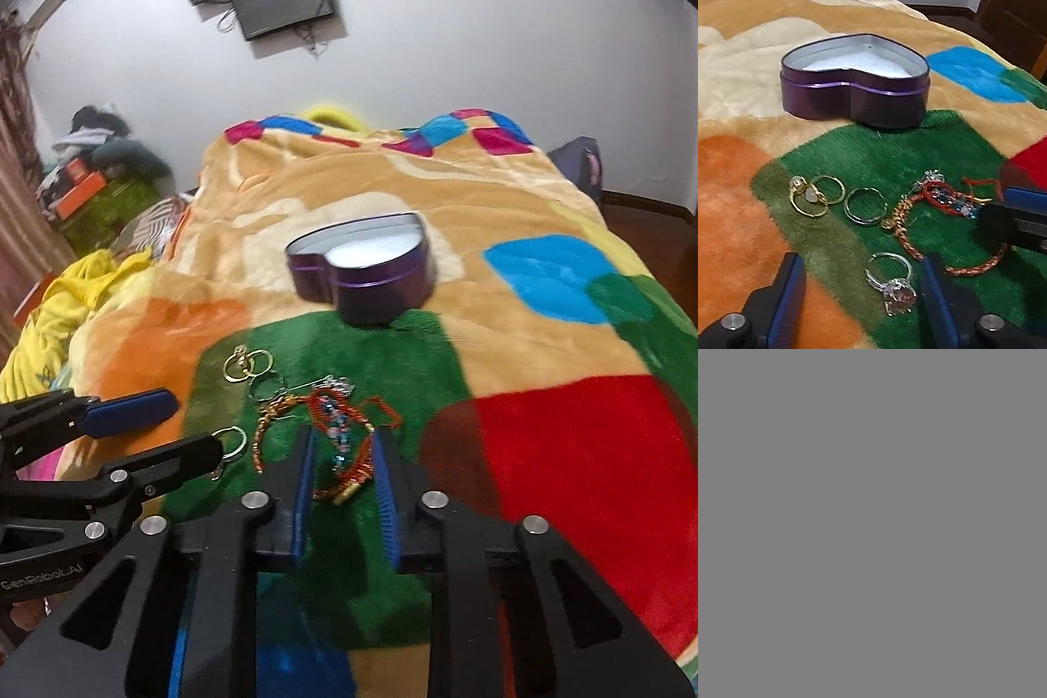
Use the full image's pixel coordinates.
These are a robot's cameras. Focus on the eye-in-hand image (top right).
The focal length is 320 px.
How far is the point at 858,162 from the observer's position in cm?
18.5

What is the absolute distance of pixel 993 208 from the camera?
138 mm

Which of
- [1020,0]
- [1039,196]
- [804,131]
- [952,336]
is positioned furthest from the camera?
[1020,0]

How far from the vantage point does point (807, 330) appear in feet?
0.34

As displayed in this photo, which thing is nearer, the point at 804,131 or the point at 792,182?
the point at 792,182

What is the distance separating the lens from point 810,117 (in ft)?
0.68

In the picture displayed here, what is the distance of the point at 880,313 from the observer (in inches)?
4.79

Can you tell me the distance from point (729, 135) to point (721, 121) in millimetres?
15

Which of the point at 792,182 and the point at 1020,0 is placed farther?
the point at 1020,0

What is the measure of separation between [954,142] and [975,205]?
5.1 centimetres

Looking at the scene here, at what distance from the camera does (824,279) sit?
0.13 meters

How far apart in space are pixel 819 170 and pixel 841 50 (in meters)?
0.12

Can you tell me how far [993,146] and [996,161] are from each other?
13mm

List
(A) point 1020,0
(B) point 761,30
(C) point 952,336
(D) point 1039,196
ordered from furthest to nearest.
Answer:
(A) point 1020,0, (B) point 761,30, (D) point 1039,196, (C) point 952,336

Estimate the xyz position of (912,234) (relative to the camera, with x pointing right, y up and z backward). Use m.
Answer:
(0.020, -0.030, -0.157)

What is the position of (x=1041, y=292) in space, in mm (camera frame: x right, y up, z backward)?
(88, -60, -139)

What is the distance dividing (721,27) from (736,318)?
11.39 inches

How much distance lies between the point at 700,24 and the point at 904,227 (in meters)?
0.28

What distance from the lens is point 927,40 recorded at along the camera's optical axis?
1.049 feet

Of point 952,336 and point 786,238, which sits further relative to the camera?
point 786,238

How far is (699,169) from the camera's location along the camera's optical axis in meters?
0.16

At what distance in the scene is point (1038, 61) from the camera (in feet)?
3.64

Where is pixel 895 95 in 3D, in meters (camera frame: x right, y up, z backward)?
(0.014, 0.047, -0.188)
